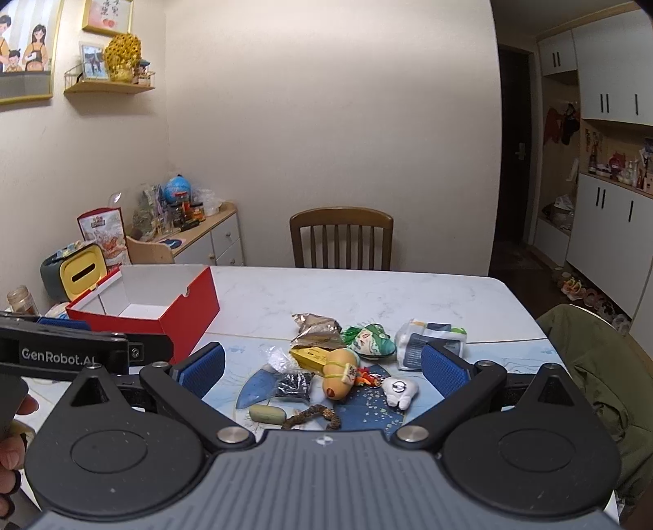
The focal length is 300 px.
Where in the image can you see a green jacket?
(600,367)

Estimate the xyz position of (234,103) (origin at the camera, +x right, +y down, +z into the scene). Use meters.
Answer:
(-0.412, -0.792, 1.233)

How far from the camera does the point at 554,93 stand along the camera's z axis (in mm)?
1978

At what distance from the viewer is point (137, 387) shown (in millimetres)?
76

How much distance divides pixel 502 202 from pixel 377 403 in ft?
10.20

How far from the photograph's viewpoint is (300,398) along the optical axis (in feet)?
1.35

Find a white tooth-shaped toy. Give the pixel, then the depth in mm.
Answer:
(398, 390), 395 mm

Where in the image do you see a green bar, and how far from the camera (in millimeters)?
[267,414], 374 millimeters

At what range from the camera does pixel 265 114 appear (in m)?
1.25

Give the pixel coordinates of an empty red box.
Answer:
(155, 312)

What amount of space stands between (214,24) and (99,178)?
92.2cm

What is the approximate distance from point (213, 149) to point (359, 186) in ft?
2.40

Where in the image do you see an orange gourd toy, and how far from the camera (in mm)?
(340,373), 408 mm

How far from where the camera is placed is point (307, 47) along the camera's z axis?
1.09m

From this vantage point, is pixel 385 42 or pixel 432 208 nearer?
pixel 385 42

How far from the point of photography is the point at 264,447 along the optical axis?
52 millimetres

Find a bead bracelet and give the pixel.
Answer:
(311,414)

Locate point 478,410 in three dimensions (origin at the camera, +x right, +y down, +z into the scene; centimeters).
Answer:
(4.1, 3.6, 6.7)

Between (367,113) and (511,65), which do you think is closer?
(367,113)

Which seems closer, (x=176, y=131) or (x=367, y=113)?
(x=367, y=113)

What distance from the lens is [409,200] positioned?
1348 mm

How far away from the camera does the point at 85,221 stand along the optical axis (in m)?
0.74

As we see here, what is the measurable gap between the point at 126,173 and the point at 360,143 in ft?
3.38
